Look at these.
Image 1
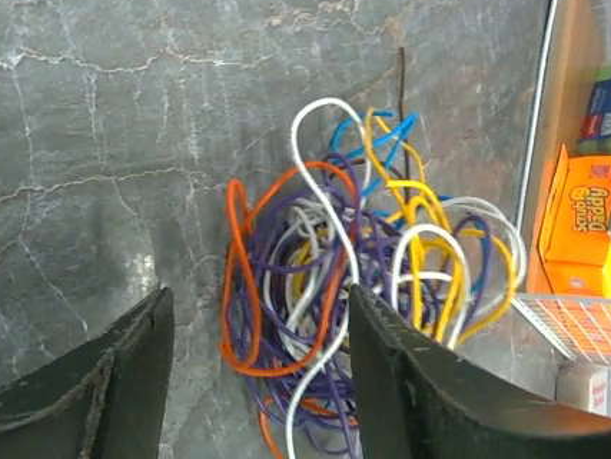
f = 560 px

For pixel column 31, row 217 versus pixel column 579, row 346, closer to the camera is pixel column 31, row 217.
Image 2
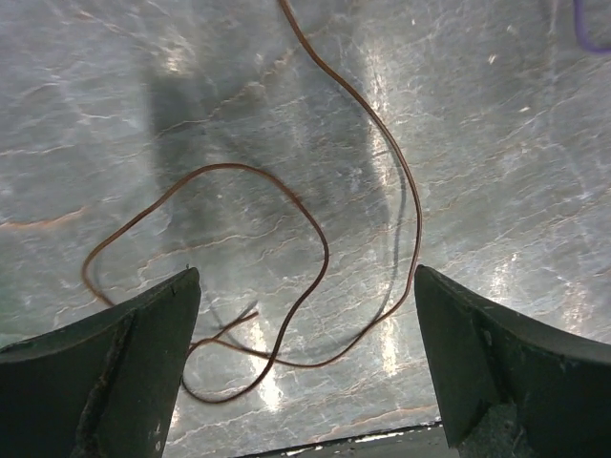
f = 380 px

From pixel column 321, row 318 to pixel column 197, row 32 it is 137 mm.
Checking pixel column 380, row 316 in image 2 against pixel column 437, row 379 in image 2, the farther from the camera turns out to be pixel column 380, row 316 in image 2.
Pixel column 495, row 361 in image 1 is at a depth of 384 mm.
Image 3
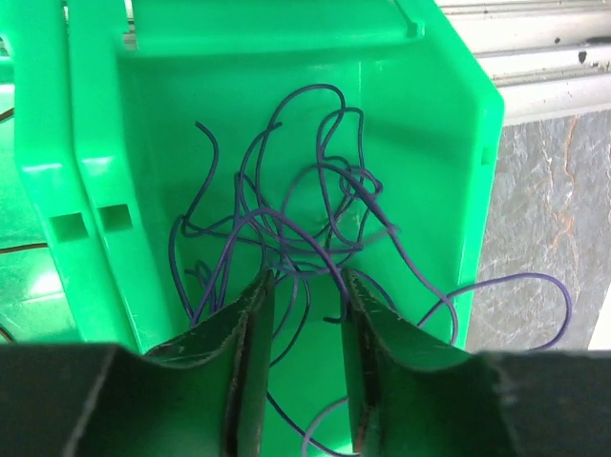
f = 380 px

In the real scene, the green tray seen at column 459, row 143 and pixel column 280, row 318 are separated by 130 mm, point to point.
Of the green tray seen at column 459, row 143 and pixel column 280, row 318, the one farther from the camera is pixel column 280, row 318.
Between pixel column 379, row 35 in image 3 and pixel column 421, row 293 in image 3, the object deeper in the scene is pixel column 421, row 293 in image 3.
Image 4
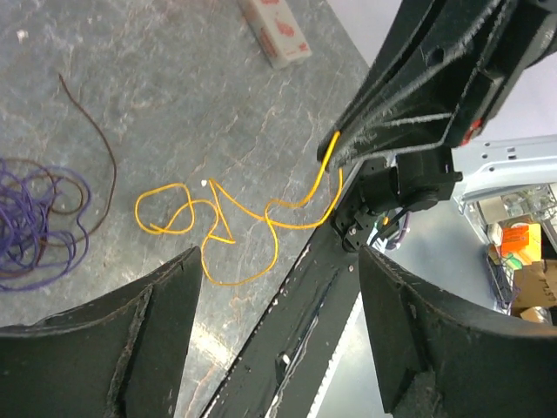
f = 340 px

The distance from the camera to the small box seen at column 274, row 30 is 469 mm.
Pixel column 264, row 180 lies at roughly 432 mm from the camera.
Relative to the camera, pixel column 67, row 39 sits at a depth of 317 mm.
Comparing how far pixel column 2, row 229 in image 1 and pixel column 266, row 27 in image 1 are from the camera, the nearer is pixel column 2, row 229 in image 1.
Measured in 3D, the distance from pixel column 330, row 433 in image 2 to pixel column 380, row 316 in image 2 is 99 mm.
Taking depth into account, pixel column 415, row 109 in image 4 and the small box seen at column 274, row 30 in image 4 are 342 mm apart.
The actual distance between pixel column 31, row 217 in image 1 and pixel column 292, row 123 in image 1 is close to 106 mm.
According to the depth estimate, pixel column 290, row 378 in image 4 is 383 mm from the camera.
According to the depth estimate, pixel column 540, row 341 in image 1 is 459 mm from the camera.
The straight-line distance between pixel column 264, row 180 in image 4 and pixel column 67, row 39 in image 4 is 245 mm.
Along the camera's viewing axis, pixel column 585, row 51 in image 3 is 241 mm out.
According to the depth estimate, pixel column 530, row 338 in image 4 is 46 mm from the camera.
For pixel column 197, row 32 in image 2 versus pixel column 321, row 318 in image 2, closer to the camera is pixel column 197, row 32 in image 2.
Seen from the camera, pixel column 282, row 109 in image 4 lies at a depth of 484 mm.
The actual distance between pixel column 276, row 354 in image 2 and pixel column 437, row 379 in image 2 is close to 98 mm.
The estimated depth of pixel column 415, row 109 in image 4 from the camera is 198 mm.
